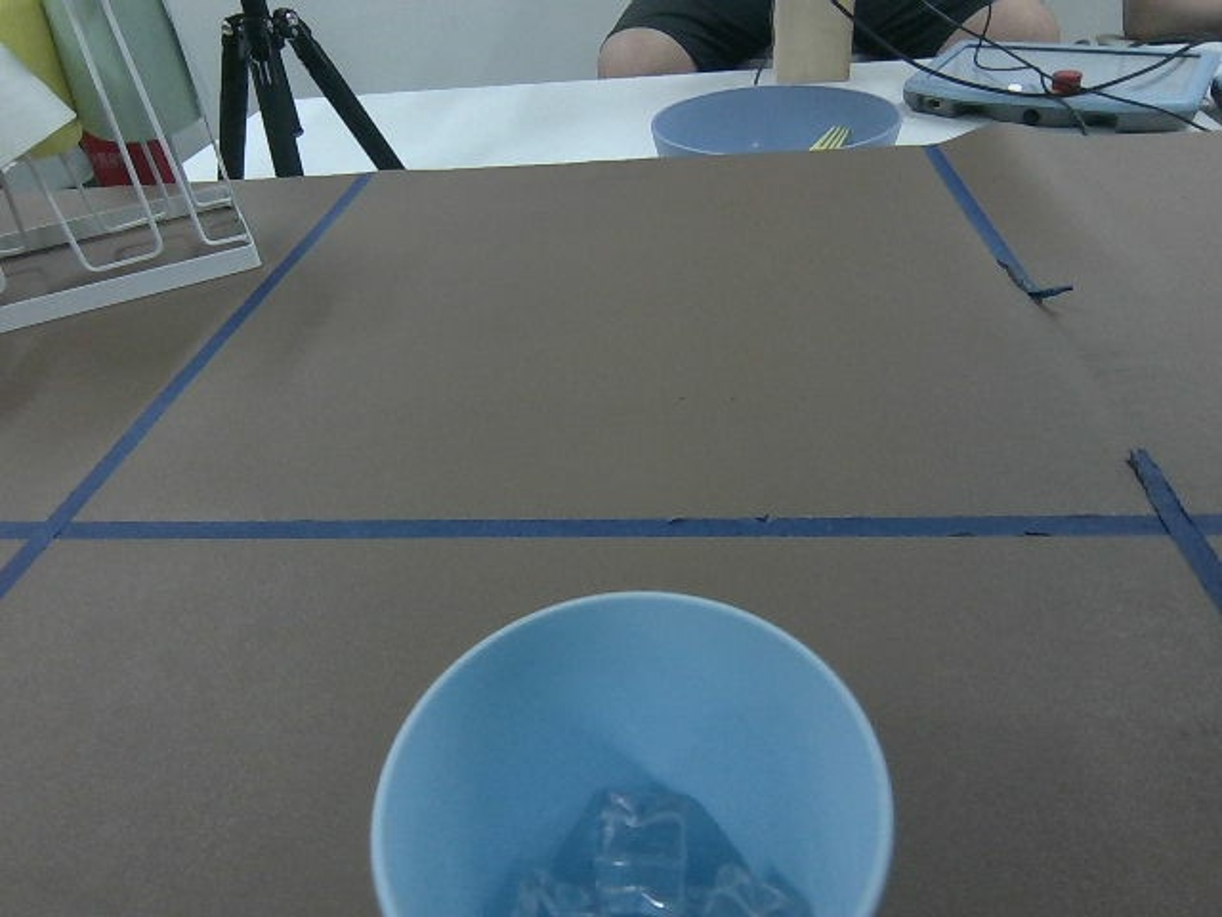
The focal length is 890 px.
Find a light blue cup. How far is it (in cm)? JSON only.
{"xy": [621, 688], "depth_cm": 17.2}
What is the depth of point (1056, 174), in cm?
54.7
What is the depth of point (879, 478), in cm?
32.4
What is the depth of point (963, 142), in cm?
59.8
